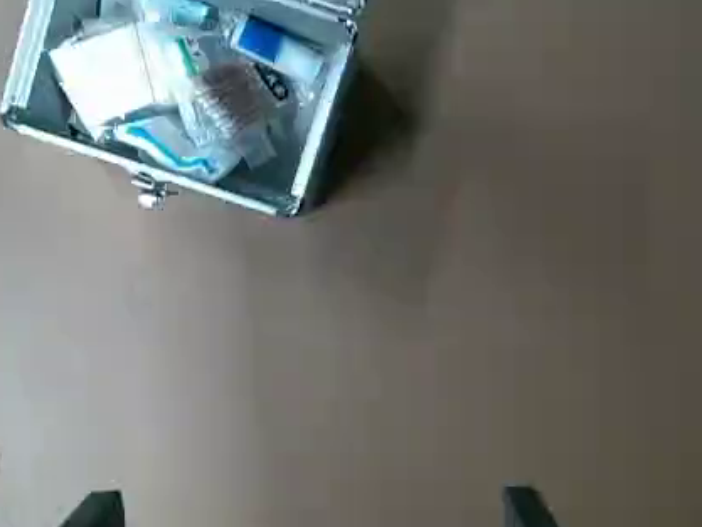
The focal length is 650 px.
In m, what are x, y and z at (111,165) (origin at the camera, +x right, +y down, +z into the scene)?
(-0.231, -0.094, 0.632)

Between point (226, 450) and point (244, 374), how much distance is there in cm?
8.0

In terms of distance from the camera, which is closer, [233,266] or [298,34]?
[298,34]

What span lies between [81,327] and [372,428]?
1.001 ft

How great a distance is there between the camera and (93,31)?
560mm

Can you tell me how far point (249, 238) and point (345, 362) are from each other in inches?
6.01

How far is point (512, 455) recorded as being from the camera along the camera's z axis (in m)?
0.64

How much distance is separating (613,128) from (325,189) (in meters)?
0.28

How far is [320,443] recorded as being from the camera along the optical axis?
0.64m

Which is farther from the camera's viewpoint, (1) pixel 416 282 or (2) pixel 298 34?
(1) pixel 416 282

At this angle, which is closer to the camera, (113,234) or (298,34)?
(298,34)

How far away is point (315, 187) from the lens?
0.59 meters

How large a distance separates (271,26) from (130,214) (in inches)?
8.85

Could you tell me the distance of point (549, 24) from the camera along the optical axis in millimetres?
602

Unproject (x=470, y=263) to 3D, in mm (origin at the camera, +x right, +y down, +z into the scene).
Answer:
(114, 0, 623)

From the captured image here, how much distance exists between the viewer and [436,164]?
61.7 cm

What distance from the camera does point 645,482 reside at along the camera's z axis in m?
0.63

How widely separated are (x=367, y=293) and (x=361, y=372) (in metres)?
0.08

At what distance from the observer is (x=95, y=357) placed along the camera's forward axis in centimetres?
64.8

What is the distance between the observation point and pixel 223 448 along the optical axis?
0.65 meters

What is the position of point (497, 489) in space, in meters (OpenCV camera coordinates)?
(0.145, 0.223, 0.640)
